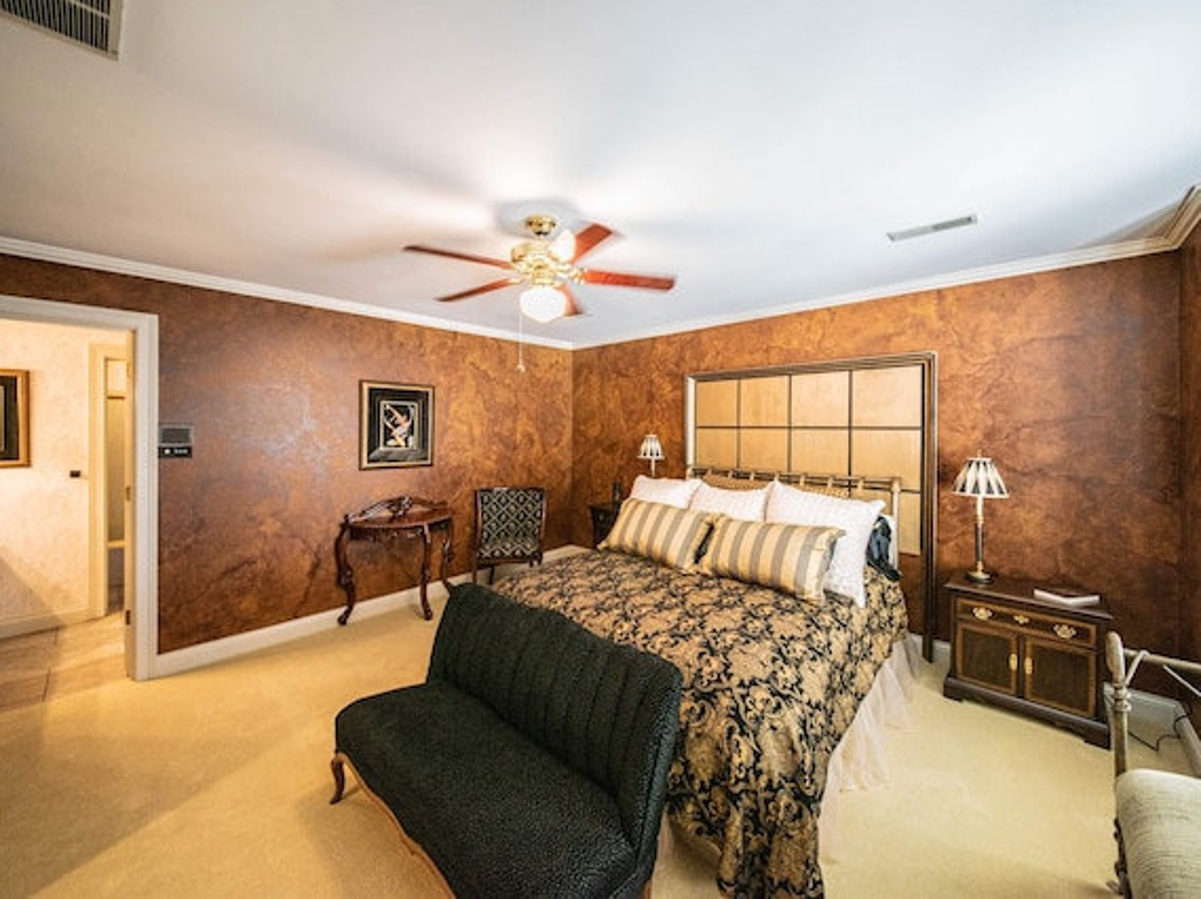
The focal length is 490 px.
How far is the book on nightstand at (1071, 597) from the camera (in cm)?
252.7
